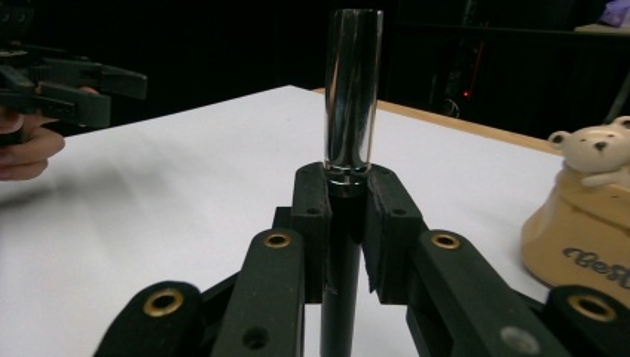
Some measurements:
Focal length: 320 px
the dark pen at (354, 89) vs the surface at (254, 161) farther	the surface at (254, 161)
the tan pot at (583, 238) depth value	17 centimeters
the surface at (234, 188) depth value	32 centimeters
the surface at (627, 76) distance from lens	120 centimeters
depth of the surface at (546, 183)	32 centimeters
